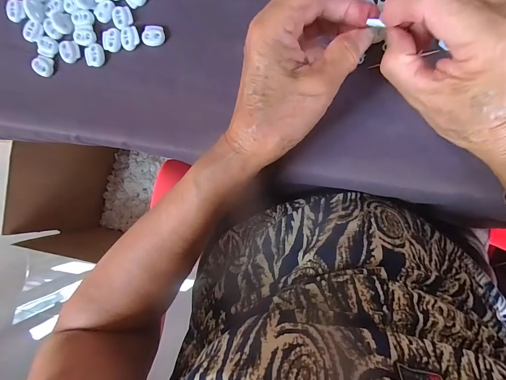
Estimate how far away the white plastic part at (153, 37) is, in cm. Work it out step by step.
Edge pixels: (141, 36), (165, 36)
Real size ~ 2.4 cm
Apparent size = 165 - 141 = 24 px
Focal length ~ 290 px
Depth = focal length * real size / apparent size = 290 * 2.4 / 24 = 29.0 cm
